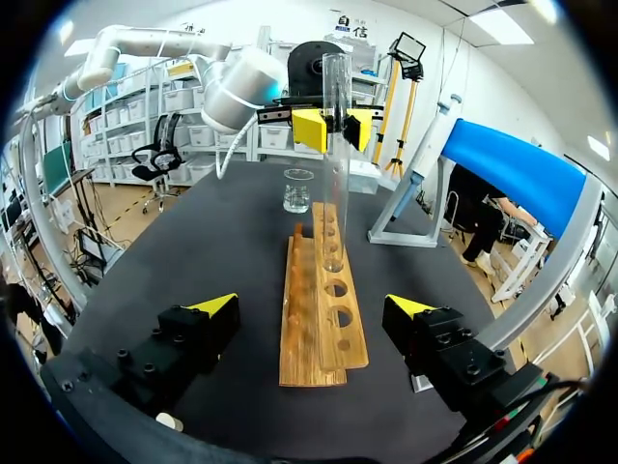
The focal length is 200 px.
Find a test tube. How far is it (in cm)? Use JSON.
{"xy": [335, 63], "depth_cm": 10.1}
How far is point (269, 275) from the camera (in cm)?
28.8
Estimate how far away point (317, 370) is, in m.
0.17
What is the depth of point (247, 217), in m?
0.41
